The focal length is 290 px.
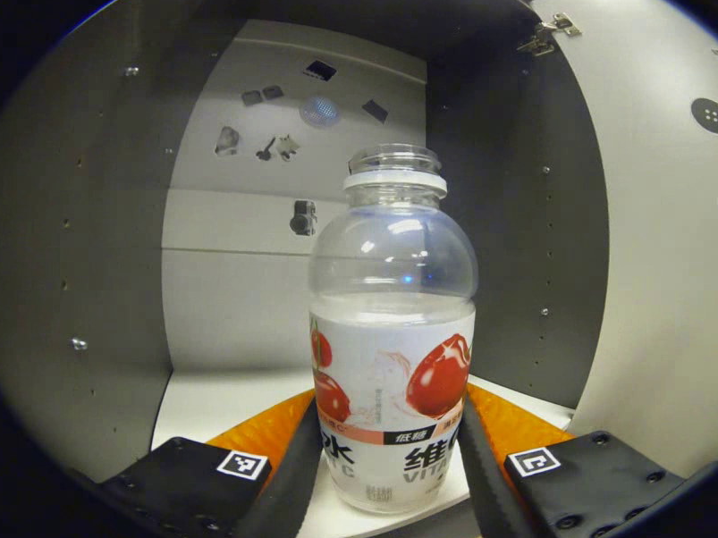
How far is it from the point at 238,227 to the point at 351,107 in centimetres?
26.5

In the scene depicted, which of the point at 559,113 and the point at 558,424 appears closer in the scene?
the point at 558,424

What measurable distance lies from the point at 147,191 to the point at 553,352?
1.405 ft

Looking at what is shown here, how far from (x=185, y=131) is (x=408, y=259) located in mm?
365

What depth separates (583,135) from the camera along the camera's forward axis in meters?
0.183

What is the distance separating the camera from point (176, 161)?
27.9 centimetres

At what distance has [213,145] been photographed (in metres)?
0.298

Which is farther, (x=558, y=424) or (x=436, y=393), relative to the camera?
(x=558, y=424)

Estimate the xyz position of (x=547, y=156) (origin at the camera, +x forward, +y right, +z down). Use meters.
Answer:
(0.228, 0.194, -0.132)

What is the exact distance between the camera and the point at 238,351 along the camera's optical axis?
320mm

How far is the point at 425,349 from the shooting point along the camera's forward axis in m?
0.082

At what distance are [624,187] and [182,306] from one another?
18.26 inches

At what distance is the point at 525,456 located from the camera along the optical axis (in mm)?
60

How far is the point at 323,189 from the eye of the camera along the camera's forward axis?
1.176ft

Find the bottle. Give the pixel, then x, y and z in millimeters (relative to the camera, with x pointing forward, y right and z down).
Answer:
(391,353), at (82, 9, 29)

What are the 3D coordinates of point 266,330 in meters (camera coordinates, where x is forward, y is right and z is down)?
(0.334, -0.115, 0.086)

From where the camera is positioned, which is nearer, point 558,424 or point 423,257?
point 423,257

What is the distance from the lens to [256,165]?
32.4 cm
